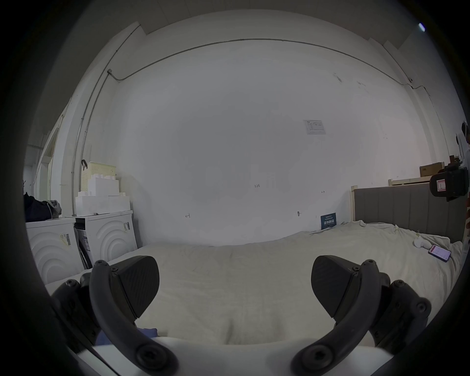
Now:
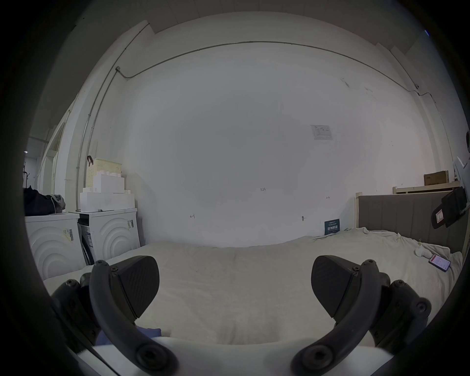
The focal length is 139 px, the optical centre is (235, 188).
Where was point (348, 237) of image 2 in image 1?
[345, 230]
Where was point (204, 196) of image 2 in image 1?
[199, 195]
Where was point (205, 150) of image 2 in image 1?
[198, 149]
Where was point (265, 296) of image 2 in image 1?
[261, 293]
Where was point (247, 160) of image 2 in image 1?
[240, 158]
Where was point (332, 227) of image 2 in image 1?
[328, 222]
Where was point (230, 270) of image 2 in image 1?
[226, 268]
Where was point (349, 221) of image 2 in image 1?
[346, 214]
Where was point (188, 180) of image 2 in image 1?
[182, 179]
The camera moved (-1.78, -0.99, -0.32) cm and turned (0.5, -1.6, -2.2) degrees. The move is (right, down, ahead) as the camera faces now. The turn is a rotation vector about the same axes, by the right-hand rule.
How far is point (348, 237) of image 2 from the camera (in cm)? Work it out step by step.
Match in image 1: (345, 230)
Lens distortion: too large to triangulate
Estimated depth ≈ 80.3 cm
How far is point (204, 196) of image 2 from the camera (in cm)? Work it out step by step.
Match in image 1: (199, 195)
Lens distortion: small
Corrected for the turn = (199, 195) rotated by (-0.5, 1.6, 2.2) degrees = (203, 195)
Disparity in x = 203 - 204 = -1 px, too small to triangulate
Estimated depth ≈ 121.1 cm
